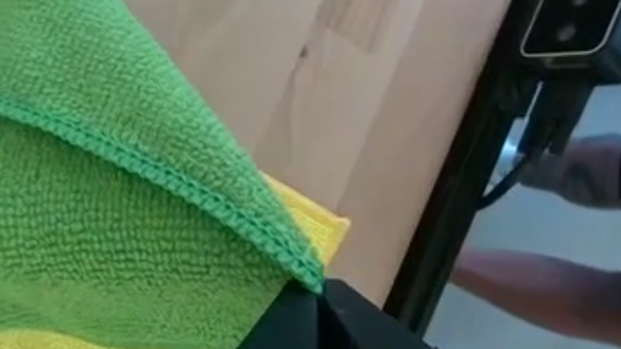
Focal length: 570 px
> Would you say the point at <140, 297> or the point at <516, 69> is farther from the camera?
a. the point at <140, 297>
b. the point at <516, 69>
b. the point at <516, 69>
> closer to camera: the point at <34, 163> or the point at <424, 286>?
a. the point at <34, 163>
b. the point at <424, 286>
a. the point at <34, 163>
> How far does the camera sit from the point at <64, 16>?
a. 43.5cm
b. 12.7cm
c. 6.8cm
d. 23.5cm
b. 12.7cm
